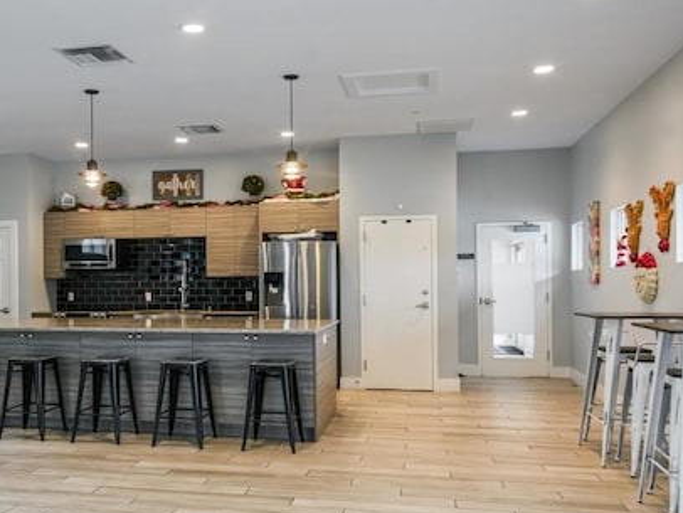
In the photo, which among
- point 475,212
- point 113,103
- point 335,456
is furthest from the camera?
point 475,212

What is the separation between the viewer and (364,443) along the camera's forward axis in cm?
499

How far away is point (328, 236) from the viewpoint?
7644 mm

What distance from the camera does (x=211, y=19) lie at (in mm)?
4058

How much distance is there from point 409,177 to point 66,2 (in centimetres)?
448

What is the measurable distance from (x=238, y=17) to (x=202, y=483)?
2824 millimetres

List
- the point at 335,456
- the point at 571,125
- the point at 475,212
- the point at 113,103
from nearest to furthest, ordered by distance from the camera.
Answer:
1. the point at 335,456
2. the point at 113,103
3. the point at 571,125
4. the point at 475,212

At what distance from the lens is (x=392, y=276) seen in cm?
751

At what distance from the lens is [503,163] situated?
8626mm

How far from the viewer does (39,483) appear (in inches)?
150

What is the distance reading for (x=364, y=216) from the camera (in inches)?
297

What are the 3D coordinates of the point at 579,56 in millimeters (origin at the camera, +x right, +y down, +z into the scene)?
(1684, -1428, 5045)

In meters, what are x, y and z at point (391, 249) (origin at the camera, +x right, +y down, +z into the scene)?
(0.53, -0.07, 7.50)

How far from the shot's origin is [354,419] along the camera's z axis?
5.82 meters

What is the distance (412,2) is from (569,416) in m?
3.94

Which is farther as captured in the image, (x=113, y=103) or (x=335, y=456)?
(x=113, y=103)

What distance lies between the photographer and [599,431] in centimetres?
556

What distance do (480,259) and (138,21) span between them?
5635 millimetres

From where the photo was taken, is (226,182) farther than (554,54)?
Yes

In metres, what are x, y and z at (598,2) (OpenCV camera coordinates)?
(1.46, -1.46, 4.09)

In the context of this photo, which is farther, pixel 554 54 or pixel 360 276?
pixel 360 276

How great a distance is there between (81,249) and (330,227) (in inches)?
125

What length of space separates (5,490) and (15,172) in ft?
17.3
